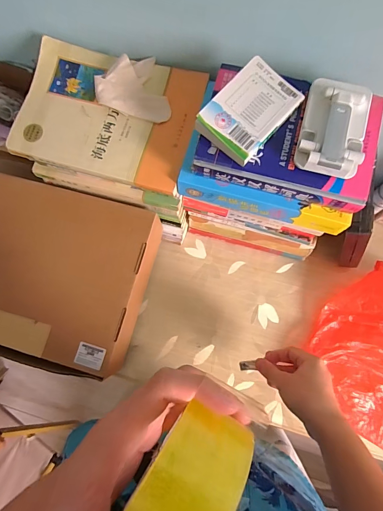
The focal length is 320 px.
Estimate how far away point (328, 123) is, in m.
0.323
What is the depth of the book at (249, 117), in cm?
34.4
